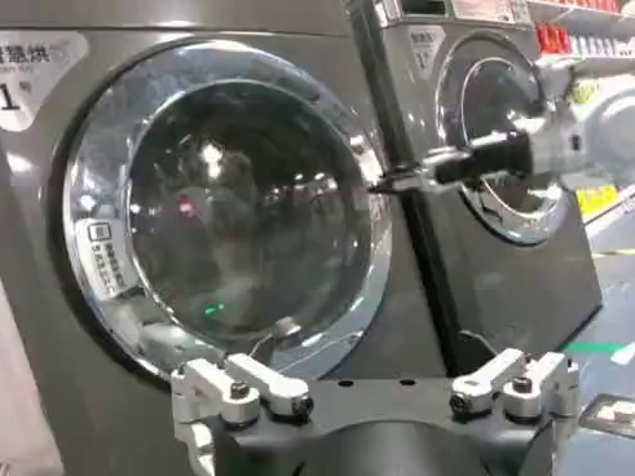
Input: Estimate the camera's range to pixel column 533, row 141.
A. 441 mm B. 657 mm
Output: A. 441 mm
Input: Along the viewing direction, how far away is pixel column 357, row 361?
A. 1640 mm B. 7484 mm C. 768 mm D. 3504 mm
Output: C. 768 mm
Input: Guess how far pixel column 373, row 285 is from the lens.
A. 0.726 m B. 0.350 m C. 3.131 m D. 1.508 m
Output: A. 0.726 m
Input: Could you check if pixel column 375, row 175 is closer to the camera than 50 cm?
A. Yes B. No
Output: B. No
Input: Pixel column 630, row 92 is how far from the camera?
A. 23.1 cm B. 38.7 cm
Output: B. 38.7 cm
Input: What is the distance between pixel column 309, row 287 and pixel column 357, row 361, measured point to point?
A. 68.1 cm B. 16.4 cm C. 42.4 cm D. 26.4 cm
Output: B. 16.4 cm
